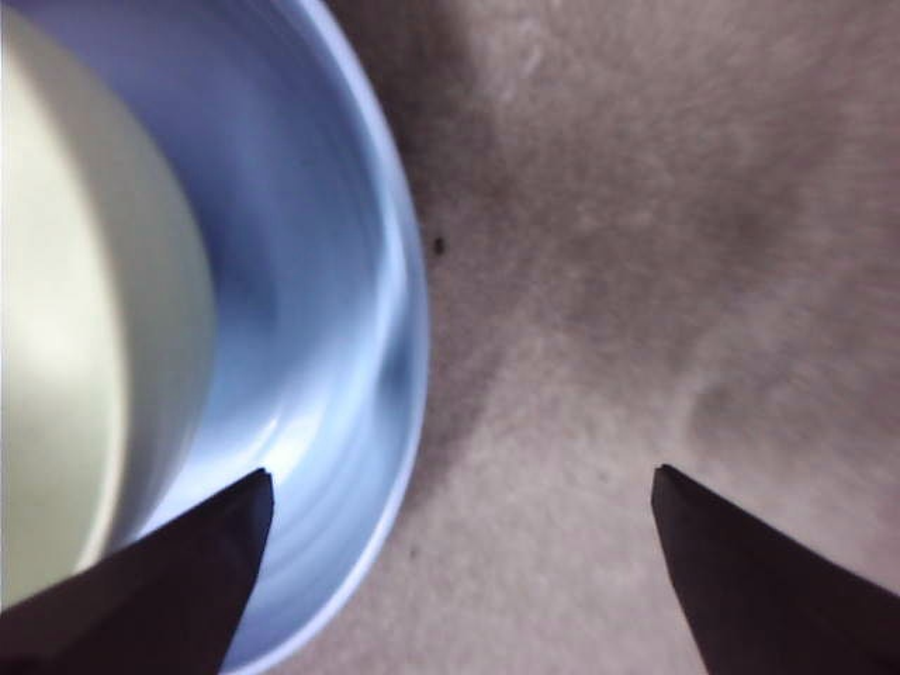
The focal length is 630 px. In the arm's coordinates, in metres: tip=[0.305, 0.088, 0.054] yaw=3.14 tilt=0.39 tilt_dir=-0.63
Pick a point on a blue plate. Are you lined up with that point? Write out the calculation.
Blue plate: at (251, 92)
Spot straight below the gripper: (503, 443)
Offset right in the image ~ -0.060 m
Offset up in the image ~ 0.081 m
Image right, in the arm's axes = (cos(yaw), sin(yaw)) = (cos(3.14), sin(3.14)) = (-1.000, 0.002)
Image up, in the arm's axes = (-sin(yaw), cos(yaw)) = (-0.002, -1.000)
Move = offset right * image right + offset up * image up = -0.060 * (-1.000, 0.002) + 0.081 * (-0.002, -1.000) = (0.060, -0.081) m
Goal = tip + move = (0.305, 0.088) + (0.060, -0.081) = (0.365, 0.007) m
Distance to move = sqrt(0.060**2 + (-0.081)**2) = 0.101 m
Lined up (within 0.02 m)? 0.101 >= 0.02, so no
